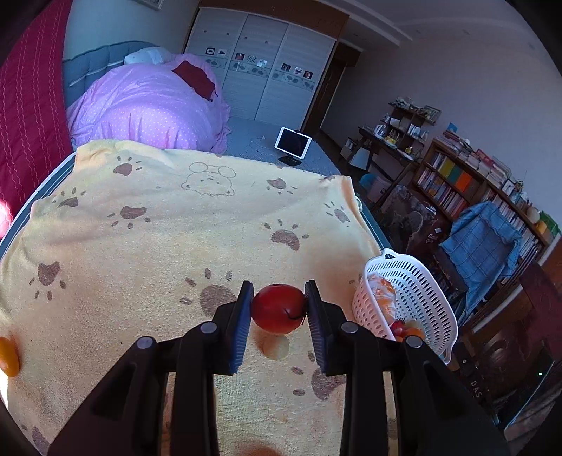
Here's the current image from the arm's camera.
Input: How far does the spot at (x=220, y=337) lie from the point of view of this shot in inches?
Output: Estimated at 2.9in.
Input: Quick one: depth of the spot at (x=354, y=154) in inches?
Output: Approximately 121.5in.
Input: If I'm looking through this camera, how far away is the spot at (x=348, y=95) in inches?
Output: 156.7in, roughly.
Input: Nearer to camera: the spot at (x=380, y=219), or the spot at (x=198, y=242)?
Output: Going with the spot at (x=198, y=242).
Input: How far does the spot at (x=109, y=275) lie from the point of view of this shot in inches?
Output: It's about 7.6in away.
